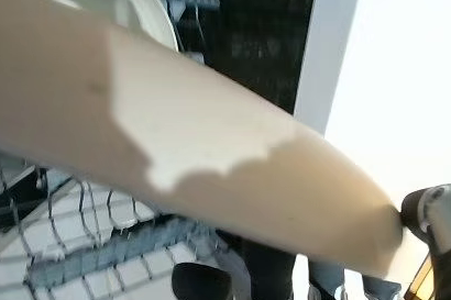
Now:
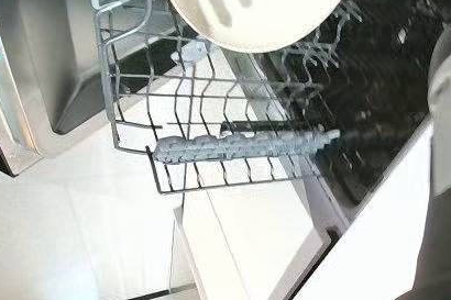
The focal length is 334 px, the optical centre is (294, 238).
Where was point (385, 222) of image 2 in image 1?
hidden
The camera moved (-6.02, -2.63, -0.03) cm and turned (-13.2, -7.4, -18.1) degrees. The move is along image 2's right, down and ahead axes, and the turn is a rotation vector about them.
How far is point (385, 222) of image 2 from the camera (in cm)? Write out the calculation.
Match in image 1: hidden, so can't triangulate
Depth ≈ 36.1 cm
